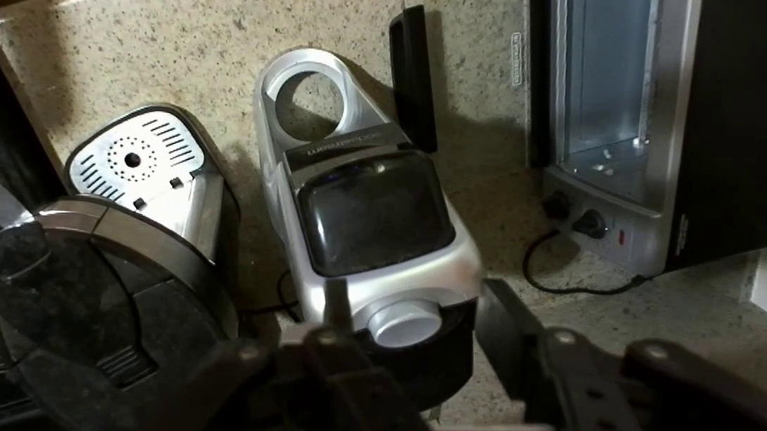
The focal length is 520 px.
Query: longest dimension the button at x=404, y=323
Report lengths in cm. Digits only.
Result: 3.8
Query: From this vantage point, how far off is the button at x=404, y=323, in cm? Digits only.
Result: 27.8
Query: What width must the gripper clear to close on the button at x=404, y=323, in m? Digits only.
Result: 0.025
